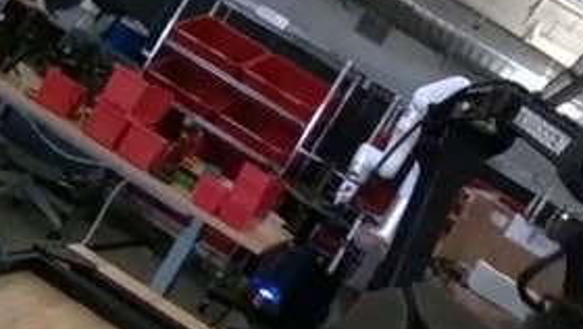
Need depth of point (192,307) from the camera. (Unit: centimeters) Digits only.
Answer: 359.1
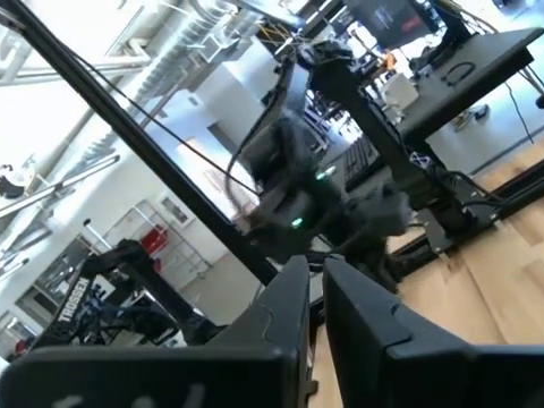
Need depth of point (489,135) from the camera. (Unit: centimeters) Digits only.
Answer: 279.8
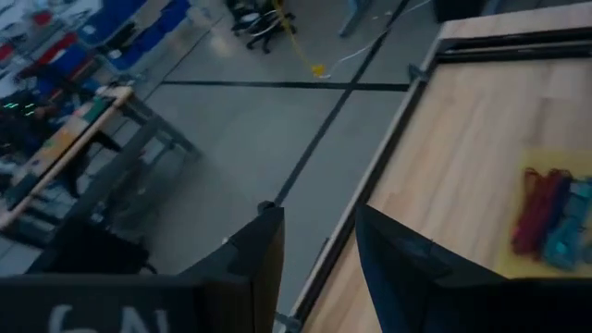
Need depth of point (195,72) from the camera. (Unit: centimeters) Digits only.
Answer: 412.6
